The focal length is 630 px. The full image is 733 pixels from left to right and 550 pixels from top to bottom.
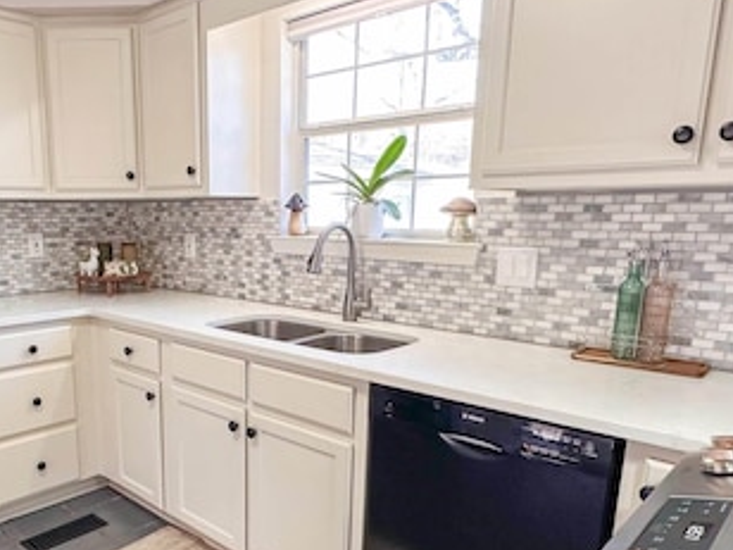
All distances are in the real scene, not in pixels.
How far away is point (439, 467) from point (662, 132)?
0.92 metres

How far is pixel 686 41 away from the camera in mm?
1596

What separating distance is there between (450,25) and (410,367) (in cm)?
129

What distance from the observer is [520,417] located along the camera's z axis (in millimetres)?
1487

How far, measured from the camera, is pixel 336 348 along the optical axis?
233cm

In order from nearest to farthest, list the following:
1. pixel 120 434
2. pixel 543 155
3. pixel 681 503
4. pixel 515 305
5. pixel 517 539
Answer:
pixel 681 503 < pixel 517 539 < pixel 543 155 < pixel 515 305 < pixel 120 434

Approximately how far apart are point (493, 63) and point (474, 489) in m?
1.11

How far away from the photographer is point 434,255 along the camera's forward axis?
2288mm

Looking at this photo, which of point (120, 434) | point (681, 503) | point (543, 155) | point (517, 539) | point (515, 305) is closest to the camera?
point (681, 503)

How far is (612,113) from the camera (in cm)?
169

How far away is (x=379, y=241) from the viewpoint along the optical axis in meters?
2.42

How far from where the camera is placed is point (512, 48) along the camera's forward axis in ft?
5.95

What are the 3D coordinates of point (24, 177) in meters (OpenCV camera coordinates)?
(-1.54, -0.44, 2.68)

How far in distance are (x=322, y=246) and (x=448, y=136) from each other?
58 centimetres

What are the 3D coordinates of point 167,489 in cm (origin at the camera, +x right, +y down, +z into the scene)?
(-79, 86, 234)

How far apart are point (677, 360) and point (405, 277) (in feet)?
2.86

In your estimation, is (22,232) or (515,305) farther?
(22,232)

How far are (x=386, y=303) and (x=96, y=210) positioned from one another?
1.74 metres

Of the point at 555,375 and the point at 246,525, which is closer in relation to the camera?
the point at 555,375

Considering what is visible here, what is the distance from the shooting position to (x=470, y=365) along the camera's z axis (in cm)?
180

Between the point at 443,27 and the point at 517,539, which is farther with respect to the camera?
the point at 443,27

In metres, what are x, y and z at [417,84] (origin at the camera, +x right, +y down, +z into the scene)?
(0.15, -0.67, 2.48)

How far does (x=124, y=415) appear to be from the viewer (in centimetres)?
249
